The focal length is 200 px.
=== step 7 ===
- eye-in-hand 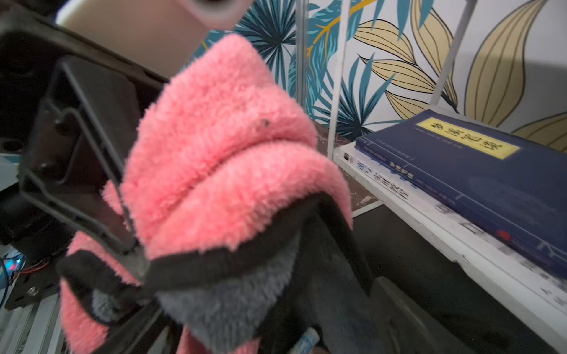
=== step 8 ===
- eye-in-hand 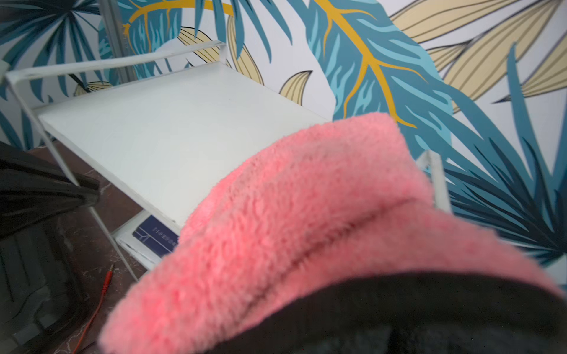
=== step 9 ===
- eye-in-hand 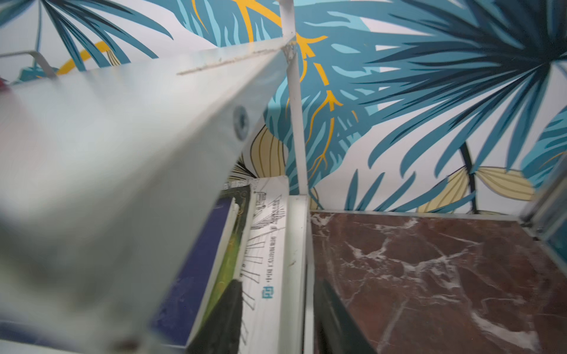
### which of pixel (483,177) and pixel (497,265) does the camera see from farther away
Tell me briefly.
My answer is pixel (483,177).

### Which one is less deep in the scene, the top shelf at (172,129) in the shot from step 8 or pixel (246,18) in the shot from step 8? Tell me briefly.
Should be the top shelf at (172,129) in the shot from step 8.

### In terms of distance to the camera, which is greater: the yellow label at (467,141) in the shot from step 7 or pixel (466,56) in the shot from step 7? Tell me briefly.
It would be pixel (466,56) in the shot from step 7.

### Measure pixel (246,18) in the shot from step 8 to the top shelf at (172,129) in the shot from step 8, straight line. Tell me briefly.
That's roughly 0.343 metres.

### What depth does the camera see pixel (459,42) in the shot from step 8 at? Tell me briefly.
0.281 metres.

